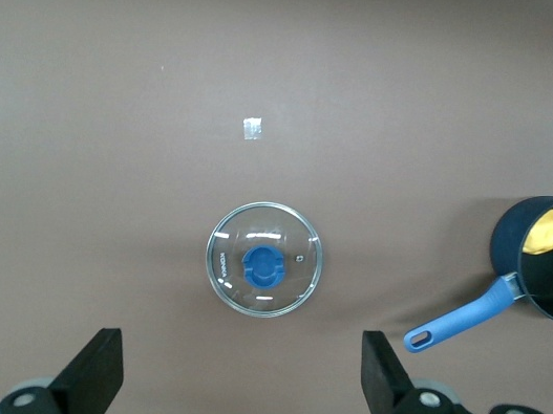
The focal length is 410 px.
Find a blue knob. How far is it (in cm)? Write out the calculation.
Position in the image: (262, 261)
Edge pixels: (261, 245), (265, 288)
Span in pixels = sqrt((265 - 261)**2 + (288 - 245)**2) = 43 px
True span ~ 6.0 cm
Depth = focal length * true span / span in pixels = 410 * 6.0 / 43 = 57.2 cm
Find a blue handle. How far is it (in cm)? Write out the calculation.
Position in the image: (503, 292)
Edge pixels: (408, 349), (516, 285)
Span in pixels = sqrt((516 - 408)**2 + (349 - 285)**2) = 126 px
True span ~ 16.8 cm
Depth = focal length * true span / span in pixels = 410 * 16.8 / 126 = 54.7 cm
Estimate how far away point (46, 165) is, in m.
0.603
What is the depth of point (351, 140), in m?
0.596
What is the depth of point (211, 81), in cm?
59.3
